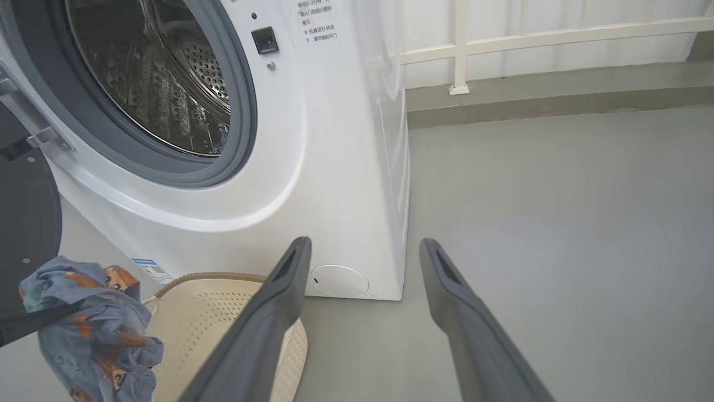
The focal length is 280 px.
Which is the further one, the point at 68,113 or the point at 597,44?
the point at 597,44

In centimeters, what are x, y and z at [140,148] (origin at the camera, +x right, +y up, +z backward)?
(-35.0, 8.5, -43.4)

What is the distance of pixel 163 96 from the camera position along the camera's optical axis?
515 millimetres

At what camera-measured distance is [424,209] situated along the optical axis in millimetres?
706

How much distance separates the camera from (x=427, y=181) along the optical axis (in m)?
0.79

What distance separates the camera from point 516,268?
53.2 cm

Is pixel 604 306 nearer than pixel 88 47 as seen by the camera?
No

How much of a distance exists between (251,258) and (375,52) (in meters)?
0.40

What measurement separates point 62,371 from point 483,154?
3.122ft

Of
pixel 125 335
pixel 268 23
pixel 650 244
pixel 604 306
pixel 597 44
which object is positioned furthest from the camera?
pixel 597 44

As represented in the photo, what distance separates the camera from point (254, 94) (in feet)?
1.00

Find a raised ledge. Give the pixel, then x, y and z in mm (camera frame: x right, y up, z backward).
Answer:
(530,84), at (633, 425, -976)

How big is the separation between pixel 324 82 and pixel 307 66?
0.02 m

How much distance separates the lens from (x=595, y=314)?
0.44m

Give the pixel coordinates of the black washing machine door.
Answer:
[25, 223]

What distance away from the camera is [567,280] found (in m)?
0.49

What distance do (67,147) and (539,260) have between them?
85.0 centimetres

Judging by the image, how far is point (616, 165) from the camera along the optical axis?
68.6 cm

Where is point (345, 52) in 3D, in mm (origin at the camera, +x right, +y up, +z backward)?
(-10, 133, -244)
